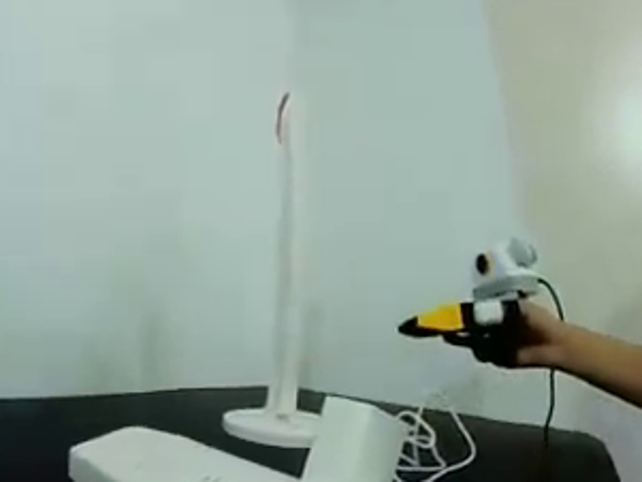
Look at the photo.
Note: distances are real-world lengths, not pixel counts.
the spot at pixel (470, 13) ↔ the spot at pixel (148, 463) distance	1035 mm
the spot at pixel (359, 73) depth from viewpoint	1028 mm
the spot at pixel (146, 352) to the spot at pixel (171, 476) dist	513 mm
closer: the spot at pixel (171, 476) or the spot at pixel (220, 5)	The spot at pixel (171, 476)
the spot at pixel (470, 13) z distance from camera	889 mm
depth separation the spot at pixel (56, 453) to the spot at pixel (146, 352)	393 mm
